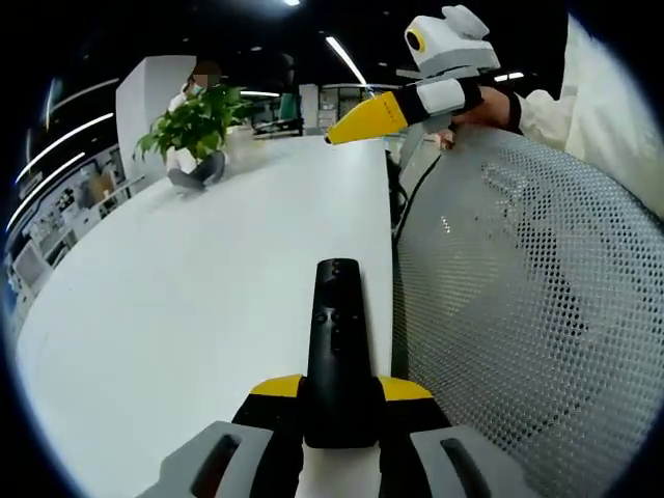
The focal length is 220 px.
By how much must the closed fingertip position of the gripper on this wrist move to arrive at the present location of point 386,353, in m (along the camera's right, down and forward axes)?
(0.032, 0.008, 0.015)

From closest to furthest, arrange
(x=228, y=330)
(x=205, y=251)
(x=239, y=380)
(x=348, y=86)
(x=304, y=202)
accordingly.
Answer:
(x=239, y=380), (x=228, y=330), (x=205, y=251), (x=304, y=202), (x=348, y=86)

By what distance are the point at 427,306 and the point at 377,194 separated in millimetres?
250

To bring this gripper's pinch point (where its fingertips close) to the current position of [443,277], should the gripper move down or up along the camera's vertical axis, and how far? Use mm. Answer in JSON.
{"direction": "up", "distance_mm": 42}

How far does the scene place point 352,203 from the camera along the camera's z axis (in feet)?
1.07

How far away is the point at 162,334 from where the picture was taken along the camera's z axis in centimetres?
14.0

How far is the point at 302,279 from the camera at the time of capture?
0.20 metres

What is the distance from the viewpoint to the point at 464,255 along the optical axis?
148 mm

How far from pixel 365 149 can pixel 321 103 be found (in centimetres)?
532.1

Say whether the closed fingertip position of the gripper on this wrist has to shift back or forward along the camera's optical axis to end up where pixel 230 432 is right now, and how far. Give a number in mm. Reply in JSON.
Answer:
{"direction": "back", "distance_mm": 74}

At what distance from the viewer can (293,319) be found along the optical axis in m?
0.16

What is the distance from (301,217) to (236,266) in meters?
0.12

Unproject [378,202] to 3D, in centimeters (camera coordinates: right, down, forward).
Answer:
(5.4, -10.1, 33.1)

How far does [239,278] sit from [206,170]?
48.0cm

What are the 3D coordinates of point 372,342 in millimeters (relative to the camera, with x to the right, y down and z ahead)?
(21, 53, 146)

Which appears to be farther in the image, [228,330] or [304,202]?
[304,202]

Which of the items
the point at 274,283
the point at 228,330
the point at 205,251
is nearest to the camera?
the point at 228,330

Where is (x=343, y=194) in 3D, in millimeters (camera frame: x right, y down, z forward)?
(1, -123, 358)

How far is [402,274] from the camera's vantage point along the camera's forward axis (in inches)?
8.48

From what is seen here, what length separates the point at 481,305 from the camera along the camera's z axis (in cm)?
12.0

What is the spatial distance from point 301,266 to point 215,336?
10.6cm

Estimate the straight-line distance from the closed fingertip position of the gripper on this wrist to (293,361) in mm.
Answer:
35

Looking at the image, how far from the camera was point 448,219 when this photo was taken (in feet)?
0.57

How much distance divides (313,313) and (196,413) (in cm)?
11.1

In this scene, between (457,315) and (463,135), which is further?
(463,135)

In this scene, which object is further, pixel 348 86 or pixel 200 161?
pixel 348 86

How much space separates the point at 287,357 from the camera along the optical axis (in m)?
0.14
